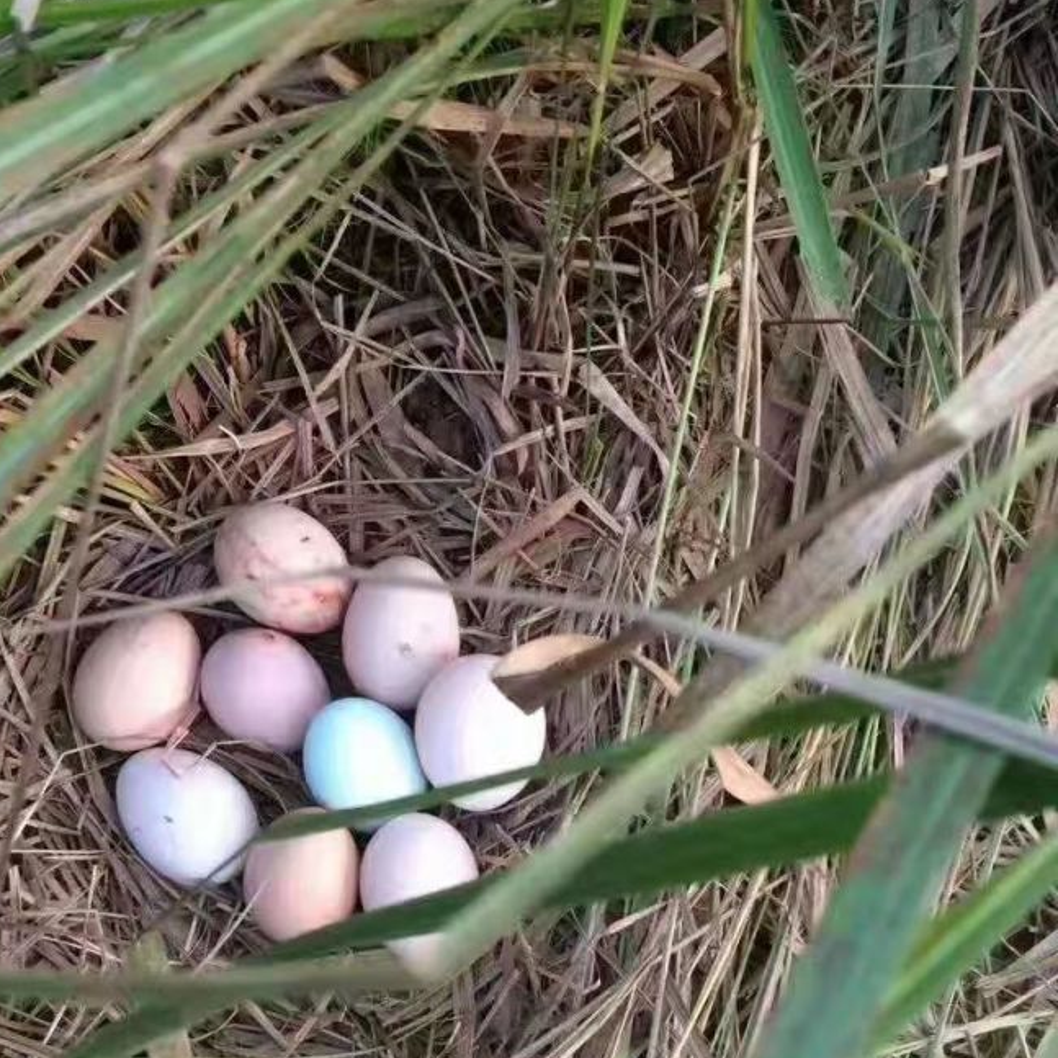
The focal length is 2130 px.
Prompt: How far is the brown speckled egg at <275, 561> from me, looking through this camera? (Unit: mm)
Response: ~732 millimeters

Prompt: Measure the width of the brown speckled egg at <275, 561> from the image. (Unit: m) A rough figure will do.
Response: ~0.04 meters

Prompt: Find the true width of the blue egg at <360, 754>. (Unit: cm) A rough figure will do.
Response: ~4 centimeters

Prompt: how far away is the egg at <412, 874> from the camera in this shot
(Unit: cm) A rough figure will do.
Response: ~73 centimeters

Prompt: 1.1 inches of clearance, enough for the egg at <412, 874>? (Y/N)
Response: N

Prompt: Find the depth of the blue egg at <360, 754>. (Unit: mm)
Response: ~740 millimeters

